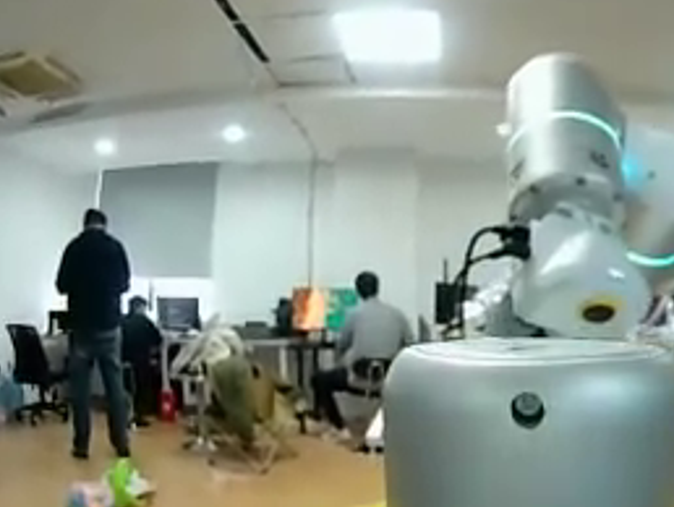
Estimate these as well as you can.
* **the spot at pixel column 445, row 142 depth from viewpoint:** 477.6 centimetres
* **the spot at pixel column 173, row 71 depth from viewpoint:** 373.2 centimetres
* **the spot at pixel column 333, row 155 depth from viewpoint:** 508.9 centimetres
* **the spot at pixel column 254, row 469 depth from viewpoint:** 349.8 centimetres
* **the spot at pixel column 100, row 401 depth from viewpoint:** 521.5 centimetres
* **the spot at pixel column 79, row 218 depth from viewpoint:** 553.3 centimetres
